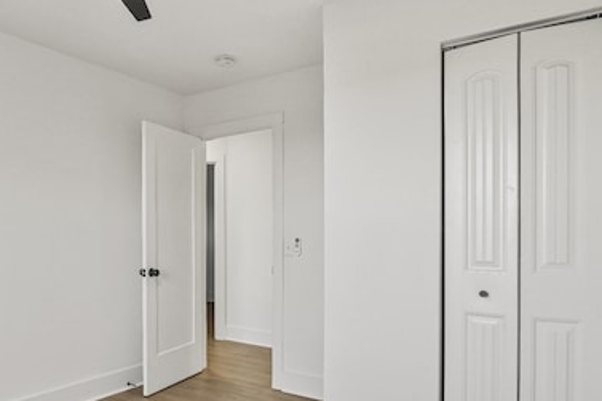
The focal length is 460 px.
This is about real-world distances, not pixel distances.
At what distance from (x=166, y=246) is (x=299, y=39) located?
73.2 inches

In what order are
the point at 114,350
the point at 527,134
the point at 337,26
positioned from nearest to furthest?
1. the point at 527,134
2. the point at 337,26
3. the point at 114,350

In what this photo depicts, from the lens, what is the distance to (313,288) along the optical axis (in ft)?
12.1

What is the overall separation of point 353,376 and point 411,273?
2.15ft

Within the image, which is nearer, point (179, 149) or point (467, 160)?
point (467, 160)

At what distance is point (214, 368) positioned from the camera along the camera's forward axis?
4193 millimetres

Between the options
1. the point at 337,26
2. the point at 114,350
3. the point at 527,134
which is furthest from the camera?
the point at 114,350

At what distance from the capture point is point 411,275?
8.12 feet

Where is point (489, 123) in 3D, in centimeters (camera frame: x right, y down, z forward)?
(86, -34, 239)

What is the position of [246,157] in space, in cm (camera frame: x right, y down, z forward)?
(-67, -49, 545)

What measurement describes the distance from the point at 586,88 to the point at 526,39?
0.35 metres

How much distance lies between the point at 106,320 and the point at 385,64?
270 cm

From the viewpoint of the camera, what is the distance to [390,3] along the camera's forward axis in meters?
2.65

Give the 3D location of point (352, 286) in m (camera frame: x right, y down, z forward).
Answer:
(0.27, 0.49, 2.60)

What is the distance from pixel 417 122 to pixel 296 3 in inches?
40.0

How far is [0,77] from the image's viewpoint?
2799 mm

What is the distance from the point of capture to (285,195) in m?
3.87

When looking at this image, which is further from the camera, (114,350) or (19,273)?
(114,350)

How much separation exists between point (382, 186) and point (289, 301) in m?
1.58

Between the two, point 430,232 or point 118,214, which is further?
point 118,214

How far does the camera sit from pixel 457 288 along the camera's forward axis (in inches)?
94.3

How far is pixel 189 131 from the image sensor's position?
4.38 meters

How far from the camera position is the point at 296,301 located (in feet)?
12.3
